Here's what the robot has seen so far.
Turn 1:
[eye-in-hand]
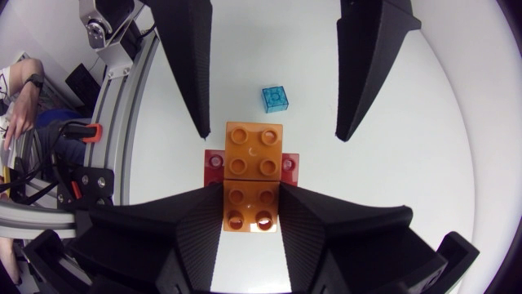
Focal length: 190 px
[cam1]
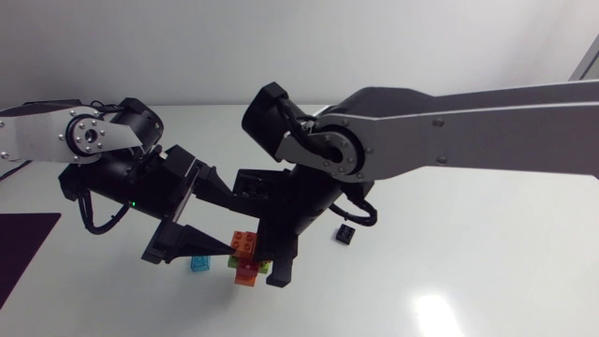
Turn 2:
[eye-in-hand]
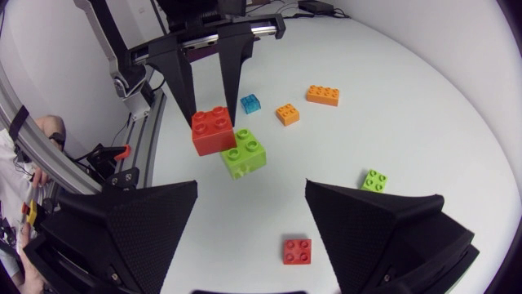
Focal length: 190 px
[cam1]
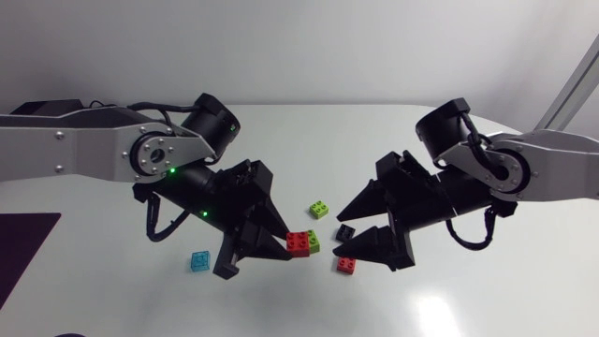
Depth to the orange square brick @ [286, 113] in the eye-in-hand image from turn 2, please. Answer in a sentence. The depth is 32.4 cm.
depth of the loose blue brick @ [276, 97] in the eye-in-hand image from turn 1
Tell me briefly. Roughly 25.6 cm.
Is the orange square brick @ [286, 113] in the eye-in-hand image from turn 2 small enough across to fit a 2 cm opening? No
